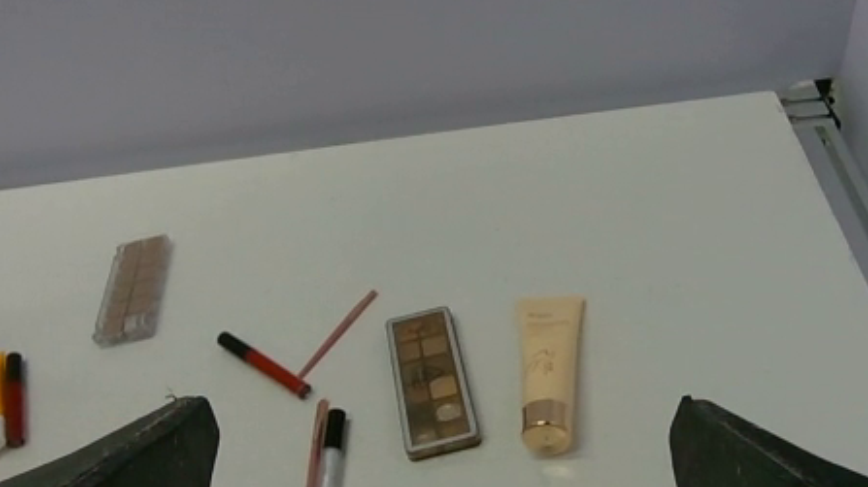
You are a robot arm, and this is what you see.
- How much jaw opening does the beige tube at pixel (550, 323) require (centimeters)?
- approx. 3.6 centimeters
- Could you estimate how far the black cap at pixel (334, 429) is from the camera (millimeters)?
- approx. 541 millimeters
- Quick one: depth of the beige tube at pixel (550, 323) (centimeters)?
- approx. 56.5 centimeters
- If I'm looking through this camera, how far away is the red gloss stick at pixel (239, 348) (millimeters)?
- approx. 614 millimeters
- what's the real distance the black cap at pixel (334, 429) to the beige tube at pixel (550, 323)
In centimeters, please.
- approx. 17.4 centimeters
